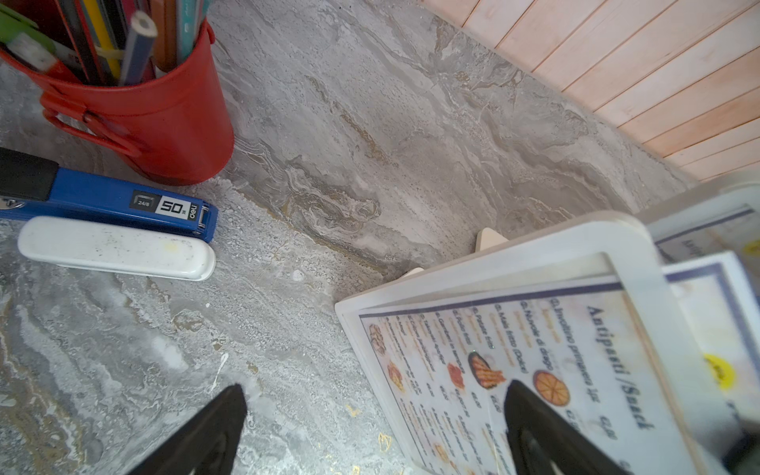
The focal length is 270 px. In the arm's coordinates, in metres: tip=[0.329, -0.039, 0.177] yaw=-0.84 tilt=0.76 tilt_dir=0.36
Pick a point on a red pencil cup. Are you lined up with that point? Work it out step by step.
Red pencil cup: at (162, 121)
Where the gripper would land, going straight down: (316, 341)
Offset right in the picture ≈ -0.108 m
Offset up in the picture ≈ 0.130 m
Picture right, in the arm's axes = (cos(yaw), sin(yaw)) = (cos(-0.84), sin(-0.84)) = (0.667, -0.745)
Picture up, in the arm's axes = (-sin(yaw), cos(yaw)) = (0.745, 0.667)
Move = offset right × picture right + offset up × picture up = -0.108 × (0.667, -0.745) + 0.130 × (0.745, 0.667) = (0.025, 0.167) m
Goal = tip + move = (0.329, -0.039) + (0.025, 0.167) = (0.354, 0.128) m
Length of the move = √(0.025² + 0.167²) = 0.169 m
Lined up (within 0.02 m)? 0.169 ≥ 0.02, so no
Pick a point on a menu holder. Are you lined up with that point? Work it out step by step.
Menu holder: at (603, 243)
Where the gripper would land, going straight down: (316, 341)
Offset right in the picture ≈ 0.054 m
Offset up in the picture ≈ 0.045 m
Picture right, in the arm's axes = (cos(yaw), sin(yaw)) = (cos(-0.84), sin(-0.84)) = (0.667, -0.745)
Picture up, in the arm's axes = (-sin(yaw), cos(yaw)) = (0.745, 0.667)
Move = offset right × picture right + offset up × picture up = 0.054 × (0.667, -0.745) + 0.045 × (0.745, 0.667) = (0.070, -0.010) m
Goal = tip + move = (0.329, -0.039) + (0.070, -0.010) = (0.399, -0.049) m
Length of the move = √(0.070² + (-0.010)²) = 0.071 m
Lined up (within 0.02 m)? 0.071 ≥ 0.02, so no
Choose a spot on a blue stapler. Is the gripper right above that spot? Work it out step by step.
Blue stapler: at (67, 190)
Where the gripper would land, going straight down: (316, 341)
Offset right in the picture ≈ -0.168 m
Offset up in the picture ≈ 0.097 m
Picture right, in the arm's axes = (cos(yaw), sin(yaw)) = (cos(-0.84), sin(-0.84)) = (0.667, -0.745)
Picture up, in the arm's axes = (-sin(yaw), cos(yaw)) = (0.745, 0.667)
Move = offset right × picture right + offset up × picture up = -0.168 × (0.667, -0.745) + 0.097 × (0.745, 0.667) = (-0.040, 0.190) m
Goal = tip + move = (0.329, -0.039) + (-0.040, 0.190) = (0.289, 0.151) m
Length of the move = √((-0.040)² + 0.190²) = 0.194 m
Lined up (within 0.02 m)? 0.194 ≥ 0.02, so no
